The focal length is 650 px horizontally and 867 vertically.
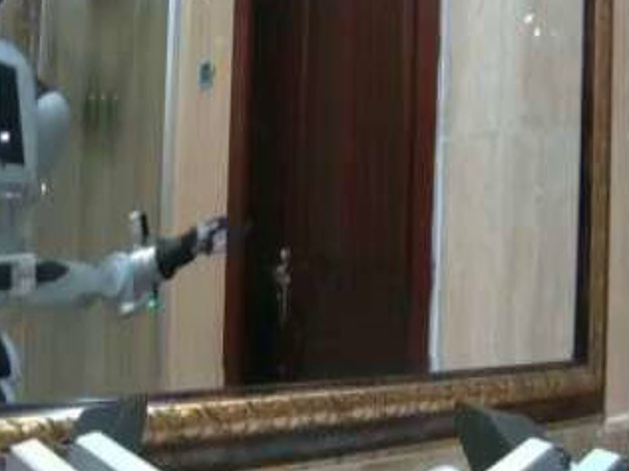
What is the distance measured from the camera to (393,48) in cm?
128.7

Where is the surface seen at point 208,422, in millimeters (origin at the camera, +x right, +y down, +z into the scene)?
(-81, 104, 488)

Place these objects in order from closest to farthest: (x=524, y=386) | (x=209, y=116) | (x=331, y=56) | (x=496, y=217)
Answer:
(x=524, y=386) < (x=496, y=217) < (x=331, y=56) < (x=209, y=116)

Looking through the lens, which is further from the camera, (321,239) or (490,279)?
(321,239)

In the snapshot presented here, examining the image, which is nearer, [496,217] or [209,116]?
[496,217]

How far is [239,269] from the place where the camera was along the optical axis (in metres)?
1.65

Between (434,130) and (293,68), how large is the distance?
0.63 m

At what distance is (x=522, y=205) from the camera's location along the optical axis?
94.9 centimetres

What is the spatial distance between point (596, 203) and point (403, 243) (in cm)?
49.5

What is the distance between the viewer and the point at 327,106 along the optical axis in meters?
1.51

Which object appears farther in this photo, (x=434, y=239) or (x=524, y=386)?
(x=434, y=239)

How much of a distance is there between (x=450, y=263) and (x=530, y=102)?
0.22 m

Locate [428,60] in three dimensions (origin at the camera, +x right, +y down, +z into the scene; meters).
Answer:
(0.192, -0.225, 1.109)

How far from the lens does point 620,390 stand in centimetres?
78.8

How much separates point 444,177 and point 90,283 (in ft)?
1.95

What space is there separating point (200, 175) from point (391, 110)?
2.404 feet

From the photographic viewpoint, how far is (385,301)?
1.25m

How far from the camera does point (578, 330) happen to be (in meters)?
0.74

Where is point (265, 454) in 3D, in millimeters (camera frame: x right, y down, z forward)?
(-39, 129, 520)

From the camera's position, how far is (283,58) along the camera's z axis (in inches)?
65.40

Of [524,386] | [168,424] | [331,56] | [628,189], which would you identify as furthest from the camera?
[331,56]

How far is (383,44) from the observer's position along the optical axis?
1321 millimetres

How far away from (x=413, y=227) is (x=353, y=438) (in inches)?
23.68
